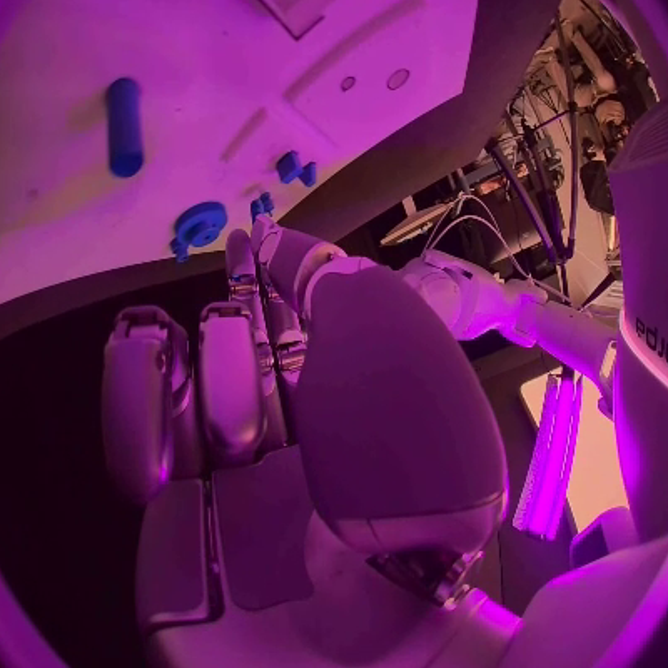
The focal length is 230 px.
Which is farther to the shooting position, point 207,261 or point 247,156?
point 207,261

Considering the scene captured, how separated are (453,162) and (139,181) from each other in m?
0.623

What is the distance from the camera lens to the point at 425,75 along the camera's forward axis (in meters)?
0.142

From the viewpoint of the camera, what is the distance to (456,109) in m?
0.223

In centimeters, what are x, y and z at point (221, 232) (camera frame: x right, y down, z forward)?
(-15.9, -11.2, 27.8)

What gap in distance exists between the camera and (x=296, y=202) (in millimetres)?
318

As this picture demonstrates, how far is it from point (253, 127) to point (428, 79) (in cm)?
17.0

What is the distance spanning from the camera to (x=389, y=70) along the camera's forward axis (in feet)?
0.408

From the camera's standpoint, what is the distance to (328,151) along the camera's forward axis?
0.210 m

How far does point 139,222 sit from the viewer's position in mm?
152

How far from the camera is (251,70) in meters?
0.091

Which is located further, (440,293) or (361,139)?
(440,293)

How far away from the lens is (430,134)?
0.904 ft

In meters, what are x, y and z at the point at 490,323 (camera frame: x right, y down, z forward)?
(0.291, -0.011, 0.363)

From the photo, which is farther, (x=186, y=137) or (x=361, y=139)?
(x=361, y=139)

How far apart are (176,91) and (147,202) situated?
0.099 meters

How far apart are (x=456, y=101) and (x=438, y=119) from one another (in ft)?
0.127
